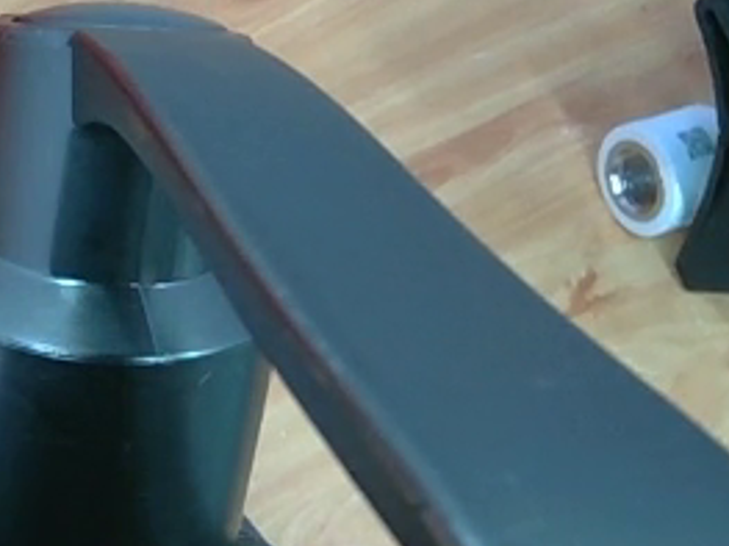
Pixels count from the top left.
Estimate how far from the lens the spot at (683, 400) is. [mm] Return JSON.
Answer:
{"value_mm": 419}
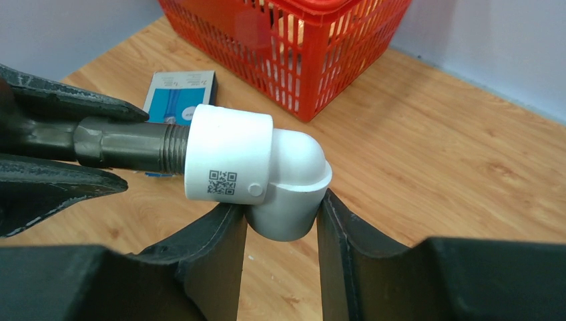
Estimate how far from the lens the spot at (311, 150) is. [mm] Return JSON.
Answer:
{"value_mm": 114}
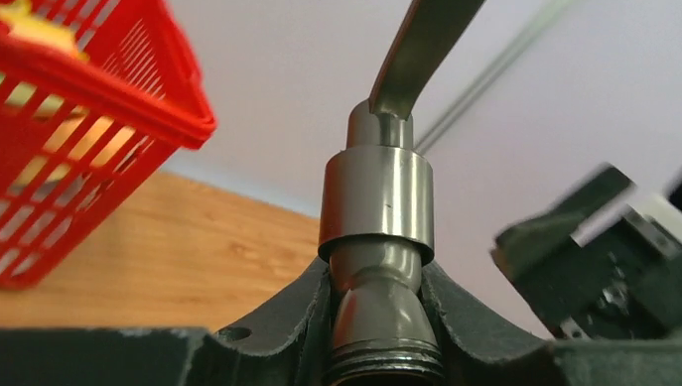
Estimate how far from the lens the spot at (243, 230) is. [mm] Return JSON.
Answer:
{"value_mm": 747}
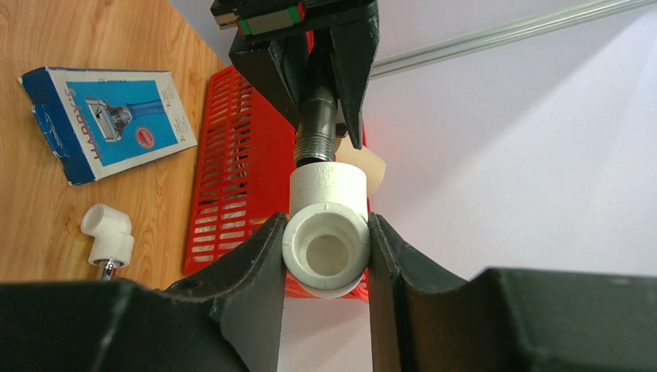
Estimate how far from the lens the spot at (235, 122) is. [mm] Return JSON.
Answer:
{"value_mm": 542}
